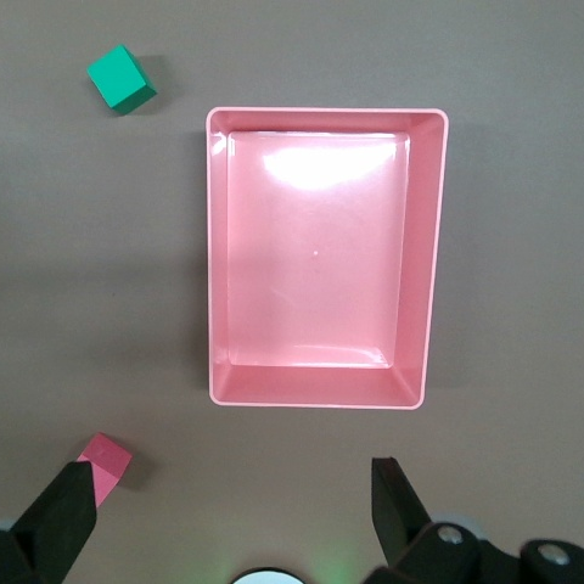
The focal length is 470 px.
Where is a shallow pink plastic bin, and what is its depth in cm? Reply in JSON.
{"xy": [427, 254], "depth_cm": 51.0}
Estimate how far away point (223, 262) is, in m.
0.58
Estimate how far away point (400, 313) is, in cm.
59.7
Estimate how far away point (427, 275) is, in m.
0.51
